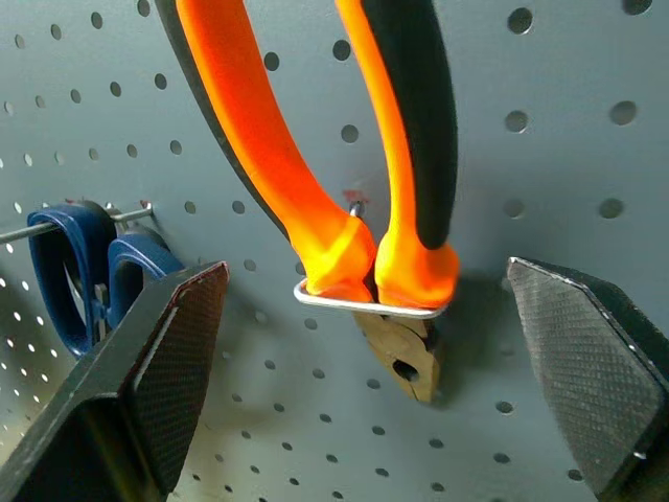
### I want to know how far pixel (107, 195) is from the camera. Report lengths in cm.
18.3 cm

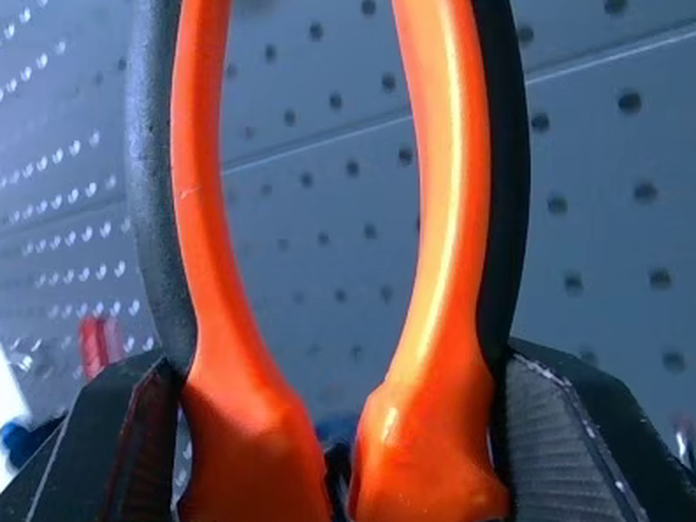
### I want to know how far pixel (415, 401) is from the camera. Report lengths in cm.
8.6 cm

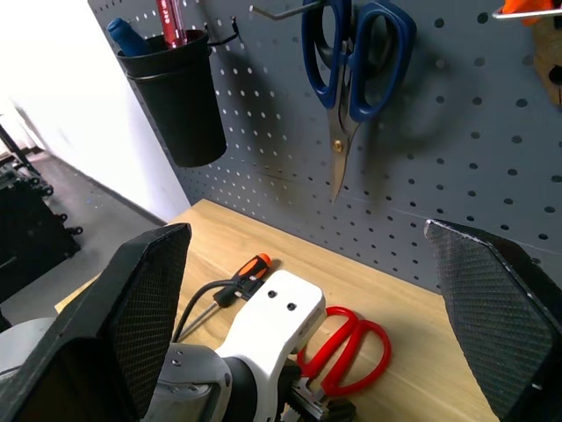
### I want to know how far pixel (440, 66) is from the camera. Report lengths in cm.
22.0 cm

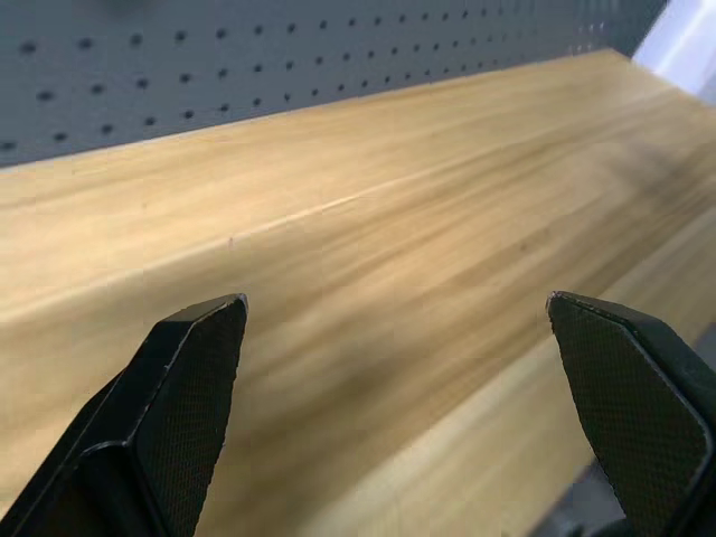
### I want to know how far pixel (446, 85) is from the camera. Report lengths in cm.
39.3 cm

